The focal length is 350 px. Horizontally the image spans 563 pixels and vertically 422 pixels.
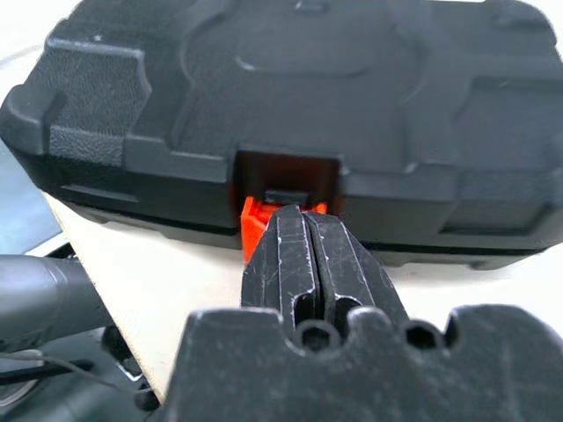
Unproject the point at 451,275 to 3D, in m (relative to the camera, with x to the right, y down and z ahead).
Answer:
(0.078, 0.031, 0.158)

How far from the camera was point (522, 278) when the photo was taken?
6.06 inches

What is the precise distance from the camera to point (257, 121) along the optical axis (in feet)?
0.425

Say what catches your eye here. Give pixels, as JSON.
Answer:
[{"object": "latch", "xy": [264, 215]}]

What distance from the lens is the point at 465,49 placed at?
0.499 feet

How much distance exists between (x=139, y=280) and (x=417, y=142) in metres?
0.132

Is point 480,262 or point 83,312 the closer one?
point 480,262

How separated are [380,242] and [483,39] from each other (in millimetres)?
106

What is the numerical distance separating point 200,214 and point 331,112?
0.064m

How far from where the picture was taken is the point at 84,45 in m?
0.155

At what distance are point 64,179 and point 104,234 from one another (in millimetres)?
41

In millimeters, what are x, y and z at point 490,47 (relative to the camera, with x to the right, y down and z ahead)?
(93, -70, 153)

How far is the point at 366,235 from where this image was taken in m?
0.134

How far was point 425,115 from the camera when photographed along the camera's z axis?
0.426 ft

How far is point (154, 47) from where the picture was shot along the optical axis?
15.4 centimetres

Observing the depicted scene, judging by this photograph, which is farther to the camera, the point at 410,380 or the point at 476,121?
the point at 476,121

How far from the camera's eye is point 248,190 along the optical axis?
13.2cm

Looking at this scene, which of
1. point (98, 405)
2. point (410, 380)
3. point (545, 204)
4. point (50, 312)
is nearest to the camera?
point (410, 380)
